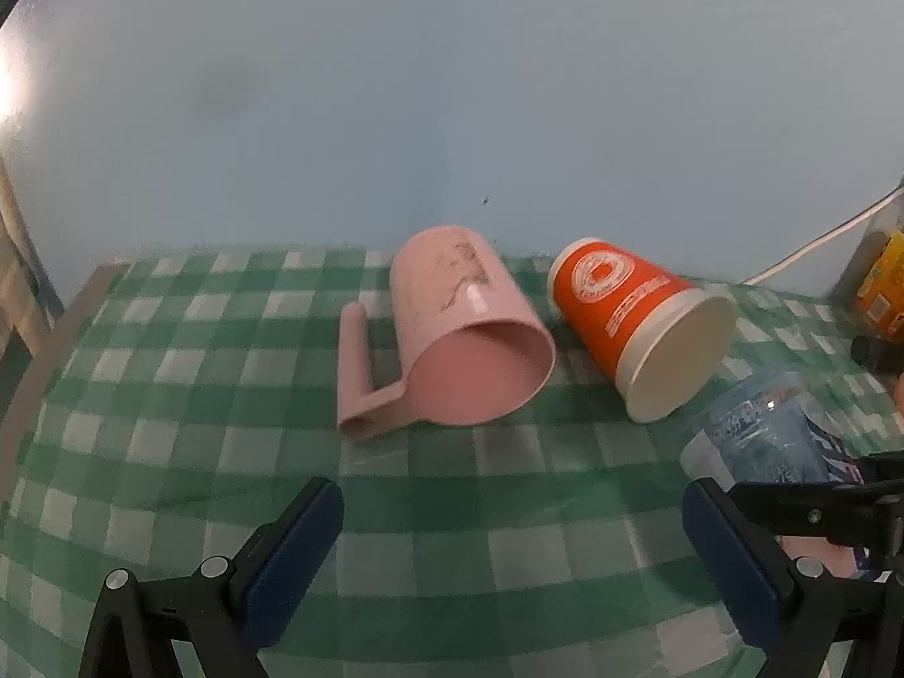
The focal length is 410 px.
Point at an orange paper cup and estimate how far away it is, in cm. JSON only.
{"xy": [659, 336], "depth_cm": 18.7}
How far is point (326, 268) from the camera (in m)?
0.279
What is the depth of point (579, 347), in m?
0.270
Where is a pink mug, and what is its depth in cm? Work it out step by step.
Pixel: (478, 351)
Edges: (425, 230), (451, 425)
Size in the image = √((451 - 425)² + (425 - 230)²) = 197 px
Actual size ≈ 10.5 cm
Depth = focal length × actual size / size in the image = 410 × 10.5 / 197 = 21.9 cm
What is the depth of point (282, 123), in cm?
22.1
